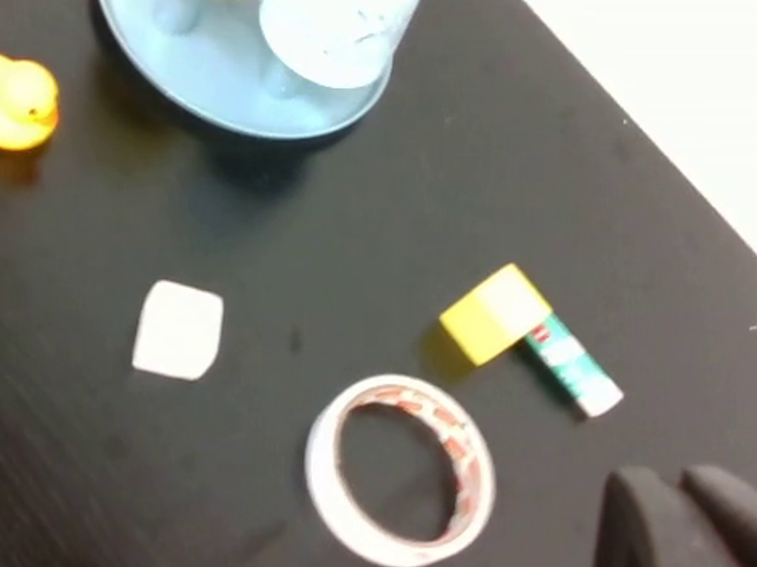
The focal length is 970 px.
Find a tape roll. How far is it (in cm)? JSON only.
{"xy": [407, 394], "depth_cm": 51.0}
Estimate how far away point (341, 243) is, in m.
0.566
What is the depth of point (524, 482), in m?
0.533
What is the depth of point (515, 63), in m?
0.703
